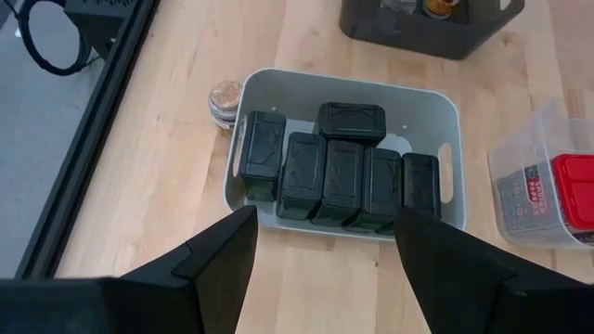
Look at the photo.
- distance gripper fingertips→the pale grey tray located at (445, 116)? Answer in inches.
- approximately 8.8 inches
